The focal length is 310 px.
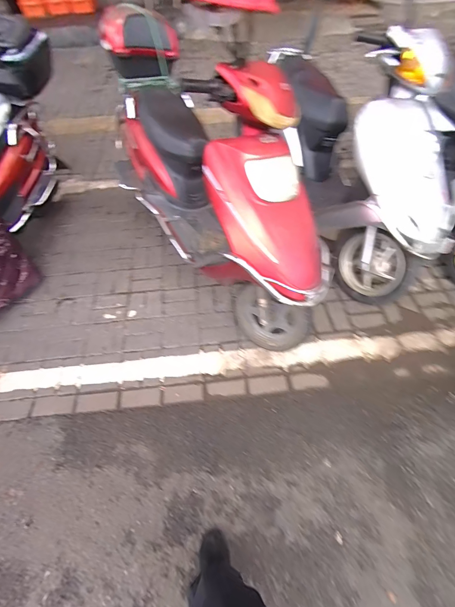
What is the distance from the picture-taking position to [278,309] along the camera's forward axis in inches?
57.95

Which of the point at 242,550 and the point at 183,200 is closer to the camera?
the point at 242,550

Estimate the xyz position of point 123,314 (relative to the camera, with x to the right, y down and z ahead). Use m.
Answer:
(-0.608, 0.062, 1.811)

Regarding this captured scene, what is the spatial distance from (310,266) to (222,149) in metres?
0.55

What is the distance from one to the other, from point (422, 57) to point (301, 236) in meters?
0.89

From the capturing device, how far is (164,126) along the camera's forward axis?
188.5 centimetres

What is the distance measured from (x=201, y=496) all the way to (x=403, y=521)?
0.78 metres

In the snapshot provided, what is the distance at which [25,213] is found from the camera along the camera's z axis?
1.91m

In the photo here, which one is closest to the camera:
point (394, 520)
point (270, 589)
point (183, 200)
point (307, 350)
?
point (270, 589)

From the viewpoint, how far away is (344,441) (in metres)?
1.35

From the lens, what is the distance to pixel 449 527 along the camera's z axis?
44.99 inches

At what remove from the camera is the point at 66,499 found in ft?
4.09

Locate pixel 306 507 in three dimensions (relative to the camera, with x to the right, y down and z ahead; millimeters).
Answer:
(305, 786, 1194)

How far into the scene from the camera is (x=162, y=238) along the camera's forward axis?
7.339 feet

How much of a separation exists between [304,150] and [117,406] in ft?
6.12

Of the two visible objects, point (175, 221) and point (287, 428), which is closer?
point (287, 428)

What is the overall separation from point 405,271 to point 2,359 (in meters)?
2.10

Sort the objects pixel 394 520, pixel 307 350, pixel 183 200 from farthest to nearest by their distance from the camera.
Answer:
pixel 183 200
pixel 307 350
pixel 394 520

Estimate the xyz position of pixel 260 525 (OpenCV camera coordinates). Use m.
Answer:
(0.123, 0.835, 1.167)

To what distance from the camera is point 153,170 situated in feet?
5.85

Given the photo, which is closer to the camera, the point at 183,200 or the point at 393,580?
the point at 393,580

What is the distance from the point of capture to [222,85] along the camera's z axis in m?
1.01

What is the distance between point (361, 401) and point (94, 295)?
5.262ft
